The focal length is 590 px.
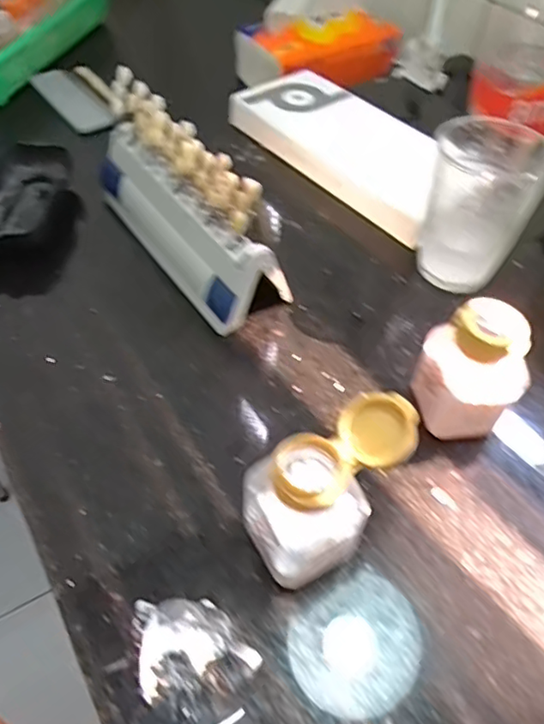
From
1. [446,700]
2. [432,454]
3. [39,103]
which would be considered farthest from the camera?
[39,103]

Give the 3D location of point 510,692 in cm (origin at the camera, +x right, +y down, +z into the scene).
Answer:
(9.7, 13.5, 24.3)

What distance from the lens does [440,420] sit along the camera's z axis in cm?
31.0

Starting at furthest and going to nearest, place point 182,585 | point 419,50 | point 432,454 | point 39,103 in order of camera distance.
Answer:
point 39,103 > point 419,50 > point 432,454 > point 182,585

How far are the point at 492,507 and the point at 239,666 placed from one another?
0.14 meters

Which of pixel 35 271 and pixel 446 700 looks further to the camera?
pixel 35 271

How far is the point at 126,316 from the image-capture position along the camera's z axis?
362 mm

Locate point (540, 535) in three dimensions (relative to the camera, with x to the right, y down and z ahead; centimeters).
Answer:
(13.1, 8.4, 28.8)

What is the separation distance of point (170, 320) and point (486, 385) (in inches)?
7.49

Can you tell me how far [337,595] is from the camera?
26.4cm

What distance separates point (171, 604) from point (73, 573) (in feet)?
0.15

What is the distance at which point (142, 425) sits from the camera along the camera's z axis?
0.32 metres

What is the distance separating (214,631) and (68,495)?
0.10m

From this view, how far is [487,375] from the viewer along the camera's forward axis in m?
0.29

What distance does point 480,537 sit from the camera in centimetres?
28.6

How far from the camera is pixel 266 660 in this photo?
0.813 ft

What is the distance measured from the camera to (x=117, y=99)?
0.39 m

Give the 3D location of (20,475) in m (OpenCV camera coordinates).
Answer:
(-0.129, 0.059, 0.303)

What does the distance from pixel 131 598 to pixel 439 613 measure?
5.36 inches

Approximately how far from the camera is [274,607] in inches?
10.27

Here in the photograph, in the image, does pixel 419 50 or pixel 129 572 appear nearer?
pixel 129 572

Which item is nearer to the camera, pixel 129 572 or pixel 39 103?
pixel 129 572

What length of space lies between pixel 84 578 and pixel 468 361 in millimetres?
206
